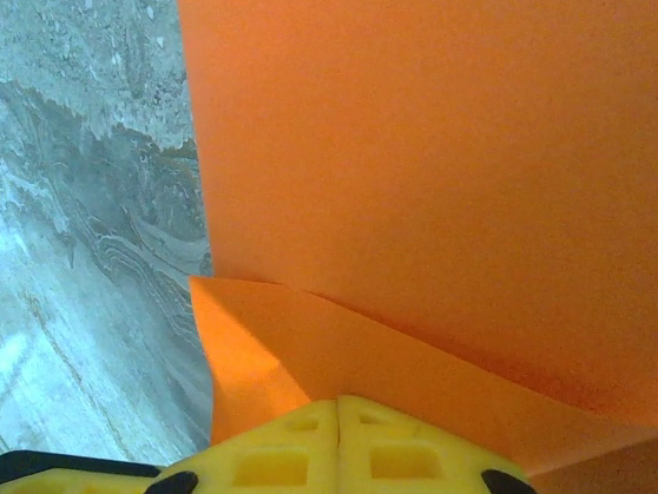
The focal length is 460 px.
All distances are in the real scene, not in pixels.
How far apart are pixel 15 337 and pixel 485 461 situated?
0.332 metres

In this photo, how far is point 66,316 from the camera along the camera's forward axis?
0.693ft

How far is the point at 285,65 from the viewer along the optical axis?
0.265 feet

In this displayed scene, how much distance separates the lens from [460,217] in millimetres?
65

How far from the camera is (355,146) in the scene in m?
0.075

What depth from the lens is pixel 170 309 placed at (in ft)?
0.446

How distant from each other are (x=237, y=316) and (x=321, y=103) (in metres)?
0.056

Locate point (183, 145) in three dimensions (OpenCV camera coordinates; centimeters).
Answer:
(-3.4, -2.4, 10.9)

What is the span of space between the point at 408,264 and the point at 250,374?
5.9 cm

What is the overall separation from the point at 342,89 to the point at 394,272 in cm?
3.1

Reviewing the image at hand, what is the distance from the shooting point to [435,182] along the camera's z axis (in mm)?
67

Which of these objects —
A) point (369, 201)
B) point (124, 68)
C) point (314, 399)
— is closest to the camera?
point (369, 201)

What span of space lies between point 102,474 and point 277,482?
0.210 ft

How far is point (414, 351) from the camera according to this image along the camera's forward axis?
77mm

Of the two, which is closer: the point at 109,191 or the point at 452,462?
the point at 452,462

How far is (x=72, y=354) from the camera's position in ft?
0.722

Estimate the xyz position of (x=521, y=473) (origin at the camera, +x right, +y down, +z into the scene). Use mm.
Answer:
(26, 31, 62)

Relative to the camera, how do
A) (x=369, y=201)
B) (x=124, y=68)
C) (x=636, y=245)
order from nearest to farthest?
(x=636, y=245) → (x=369, y=201) → (x=124, y=68)

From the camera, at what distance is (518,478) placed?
6.1cm

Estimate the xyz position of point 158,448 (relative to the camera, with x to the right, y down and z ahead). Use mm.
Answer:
(-65, 76, 174)

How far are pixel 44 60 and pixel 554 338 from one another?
17.2 centimetres

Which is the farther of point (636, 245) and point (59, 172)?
point (59, 172)
